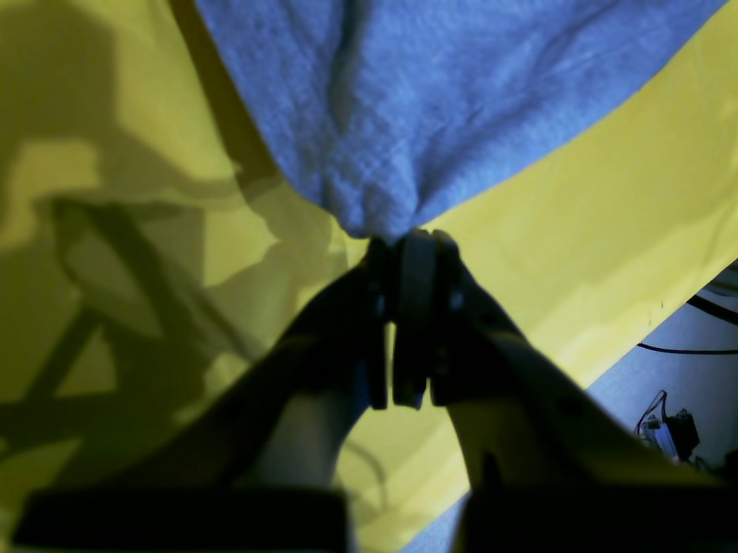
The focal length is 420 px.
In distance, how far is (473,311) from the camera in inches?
3.48

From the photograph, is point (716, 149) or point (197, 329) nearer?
point (197, 329)

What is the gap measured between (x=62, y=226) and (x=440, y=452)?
19.2cm

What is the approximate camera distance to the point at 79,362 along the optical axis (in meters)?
0.162

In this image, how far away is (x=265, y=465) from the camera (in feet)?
0.195

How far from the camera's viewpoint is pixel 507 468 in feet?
0.241

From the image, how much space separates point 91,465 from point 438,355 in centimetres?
15.6

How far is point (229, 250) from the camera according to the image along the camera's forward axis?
6.48 inches

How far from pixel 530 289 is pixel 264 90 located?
6.30 inches

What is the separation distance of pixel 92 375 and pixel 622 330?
0.281 metres

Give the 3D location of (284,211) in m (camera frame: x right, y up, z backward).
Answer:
(-0.032, 0.025, -0.166)

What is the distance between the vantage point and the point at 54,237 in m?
0.150

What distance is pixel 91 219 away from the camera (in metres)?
0.151

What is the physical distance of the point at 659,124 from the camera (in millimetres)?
221

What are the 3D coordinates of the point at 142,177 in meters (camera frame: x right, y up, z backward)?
(-0.078, 0.034, -0.151)

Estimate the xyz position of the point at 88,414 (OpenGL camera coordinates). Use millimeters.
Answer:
(-107, -53, -167)

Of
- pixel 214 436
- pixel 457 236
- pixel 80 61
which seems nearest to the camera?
pixel 214 436

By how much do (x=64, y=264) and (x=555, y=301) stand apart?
0.735 feet

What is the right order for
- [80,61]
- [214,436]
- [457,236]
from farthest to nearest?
[457,236], [80,61], [214,436]

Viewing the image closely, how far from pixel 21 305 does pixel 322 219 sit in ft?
0.353

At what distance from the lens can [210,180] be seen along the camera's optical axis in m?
0.157

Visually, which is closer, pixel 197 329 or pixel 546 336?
pixel 197 329

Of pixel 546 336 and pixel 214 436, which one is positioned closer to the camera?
pixel 214 436
